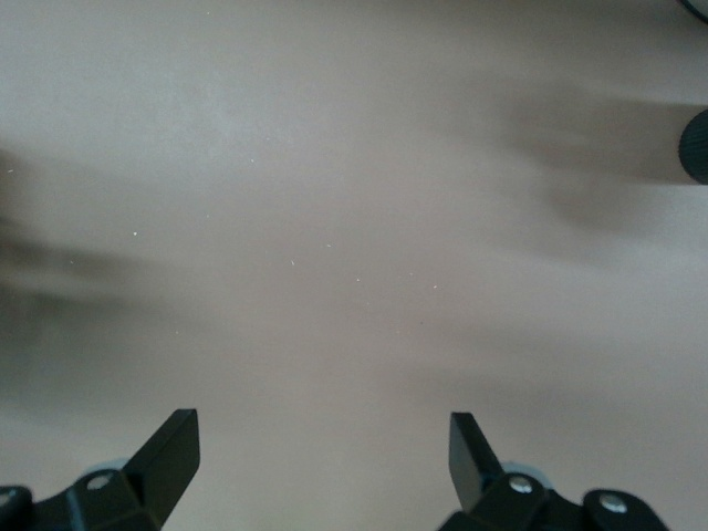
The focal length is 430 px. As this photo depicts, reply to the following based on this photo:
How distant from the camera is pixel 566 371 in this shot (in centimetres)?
57.8

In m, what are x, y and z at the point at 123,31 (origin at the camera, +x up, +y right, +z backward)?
(0.302, -0.299, -0.544)

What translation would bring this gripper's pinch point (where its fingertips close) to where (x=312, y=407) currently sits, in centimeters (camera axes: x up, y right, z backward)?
(-13.9, -5.2, -44.1)

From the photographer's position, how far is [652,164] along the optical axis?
0.53 meters

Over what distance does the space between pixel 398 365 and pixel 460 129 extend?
12.65 inches

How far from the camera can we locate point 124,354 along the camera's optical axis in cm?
60.9

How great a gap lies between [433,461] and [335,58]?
561mm

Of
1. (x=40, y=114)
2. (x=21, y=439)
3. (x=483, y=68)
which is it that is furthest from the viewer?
(x=21, y=439)

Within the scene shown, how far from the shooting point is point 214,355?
601 mm

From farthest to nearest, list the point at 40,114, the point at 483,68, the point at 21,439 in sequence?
1. the point at 21,439
2. the point at 40,114
3. the point at 483,68

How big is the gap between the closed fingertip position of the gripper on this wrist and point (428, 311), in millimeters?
426

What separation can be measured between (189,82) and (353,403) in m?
0.48

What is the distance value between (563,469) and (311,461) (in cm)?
35.8

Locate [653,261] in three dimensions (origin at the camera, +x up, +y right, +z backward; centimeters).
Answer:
(0.7, 38.5, -55.0)

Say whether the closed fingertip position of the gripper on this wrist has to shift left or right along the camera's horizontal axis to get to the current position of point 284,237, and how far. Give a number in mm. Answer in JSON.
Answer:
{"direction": "left", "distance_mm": 85}

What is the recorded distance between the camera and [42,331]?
610 millimetres

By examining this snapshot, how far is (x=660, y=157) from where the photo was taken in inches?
20.90

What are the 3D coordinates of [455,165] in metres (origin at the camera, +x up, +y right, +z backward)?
(0.130, 0.126, -0.546)

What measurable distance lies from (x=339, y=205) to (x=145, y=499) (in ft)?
1.54

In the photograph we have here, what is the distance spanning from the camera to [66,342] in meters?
0.61

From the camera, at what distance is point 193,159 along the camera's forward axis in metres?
0.56

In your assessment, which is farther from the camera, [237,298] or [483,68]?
[237,298]

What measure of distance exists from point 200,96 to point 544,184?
456 millimetres

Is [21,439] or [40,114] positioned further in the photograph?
[21,439]

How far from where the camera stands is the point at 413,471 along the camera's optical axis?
611mm

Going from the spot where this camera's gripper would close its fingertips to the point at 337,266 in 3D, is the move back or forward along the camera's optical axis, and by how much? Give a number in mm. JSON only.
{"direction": "forward", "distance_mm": 409}
